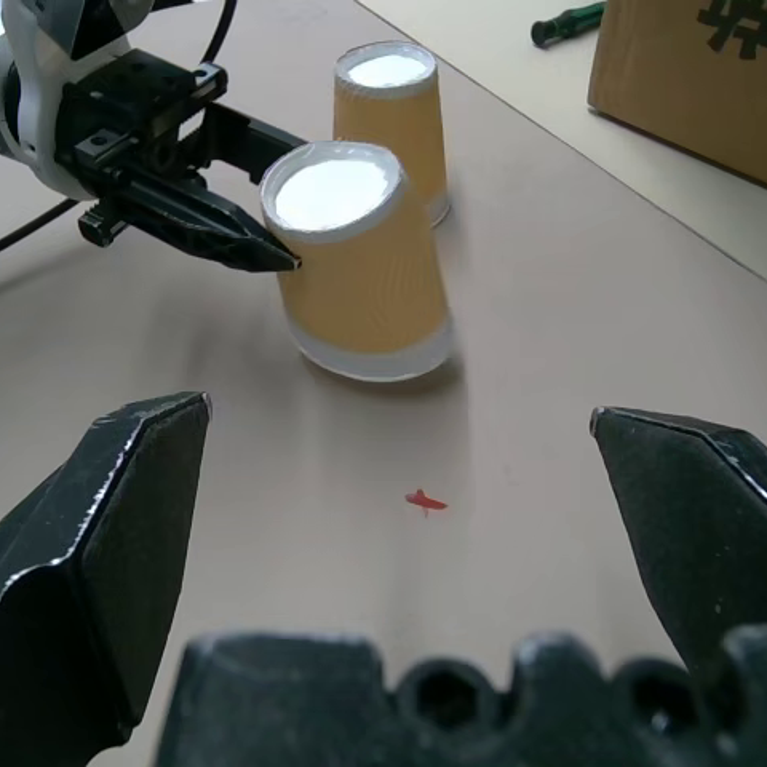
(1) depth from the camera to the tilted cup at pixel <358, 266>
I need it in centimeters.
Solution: 23.7 centimeters
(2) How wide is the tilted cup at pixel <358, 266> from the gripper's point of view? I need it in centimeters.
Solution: 6.4 centimeters
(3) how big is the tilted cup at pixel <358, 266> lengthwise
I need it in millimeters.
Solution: 101 millimeters
